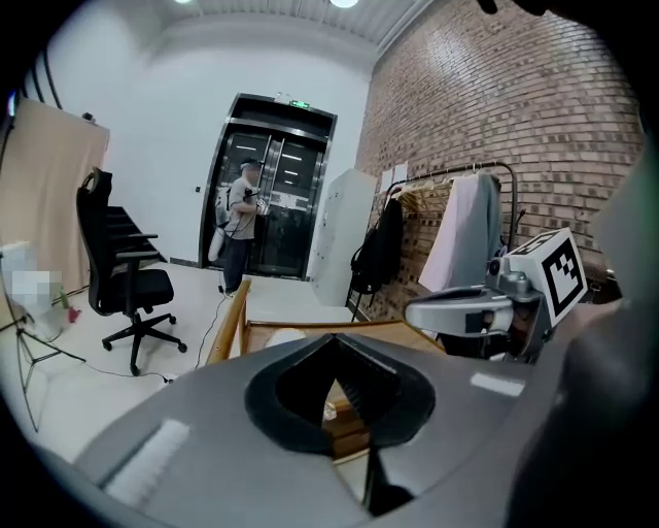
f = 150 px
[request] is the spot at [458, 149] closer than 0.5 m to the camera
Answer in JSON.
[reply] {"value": false}
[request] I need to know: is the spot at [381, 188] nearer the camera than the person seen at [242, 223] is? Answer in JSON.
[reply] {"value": false}
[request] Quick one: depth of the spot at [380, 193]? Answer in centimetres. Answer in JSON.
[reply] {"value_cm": 183.2}
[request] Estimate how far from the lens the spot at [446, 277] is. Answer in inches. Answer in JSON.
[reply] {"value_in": 20.1}
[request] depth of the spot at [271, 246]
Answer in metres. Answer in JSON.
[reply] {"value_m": 2.747}
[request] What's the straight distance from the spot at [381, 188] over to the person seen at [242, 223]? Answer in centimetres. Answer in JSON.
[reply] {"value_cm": 170.5}
